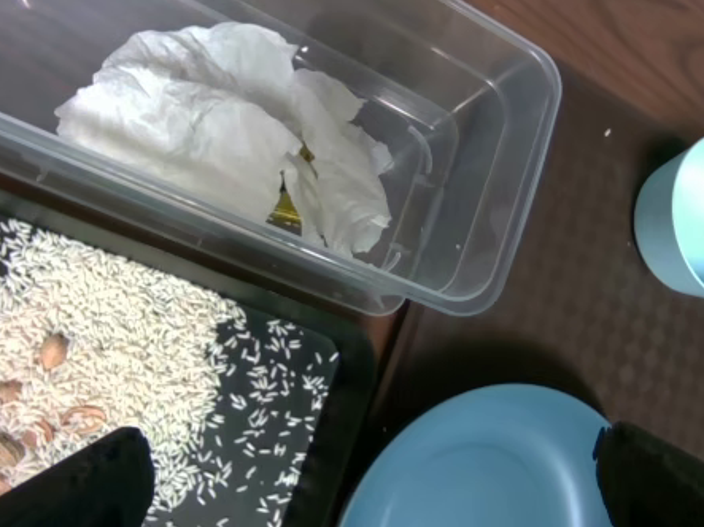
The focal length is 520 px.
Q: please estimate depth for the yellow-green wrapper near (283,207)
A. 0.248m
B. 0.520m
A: A
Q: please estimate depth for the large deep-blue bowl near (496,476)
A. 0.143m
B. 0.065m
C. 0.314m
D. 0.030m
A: C
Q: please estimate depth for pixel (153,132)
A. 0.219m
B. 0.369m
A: A
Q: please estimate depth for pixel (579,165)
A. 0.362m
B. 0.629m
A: A
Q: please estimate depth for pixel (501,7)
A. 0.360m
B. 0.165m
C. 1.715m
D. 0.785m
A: A
